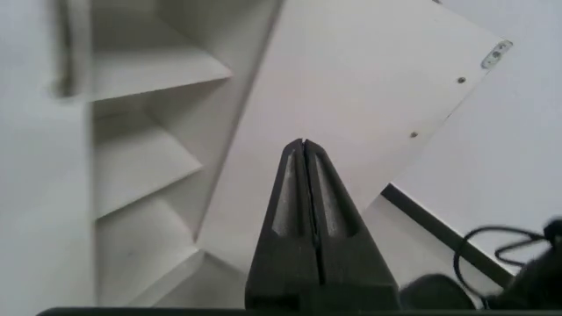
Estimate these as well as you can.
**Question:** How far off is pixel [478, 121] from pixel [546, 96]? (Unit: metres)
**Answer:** Somewhere around 0.150 metres.

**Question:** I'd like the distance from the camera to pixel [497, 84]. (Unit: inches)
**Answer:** Approximately 29.4 inches.

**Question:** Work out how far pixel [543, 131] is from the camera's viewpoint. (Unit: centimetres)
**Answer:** It's roughly 73.1 centimetres from the lens.

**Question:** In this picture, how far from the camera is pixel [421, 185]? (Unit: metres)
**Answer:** Around 0.948 metres.

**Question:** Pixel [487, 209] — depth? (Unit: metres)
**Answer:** That's 0.863 metres.

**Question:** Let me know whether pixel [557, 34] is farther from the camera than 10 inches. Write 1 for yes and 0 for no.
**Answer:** 1

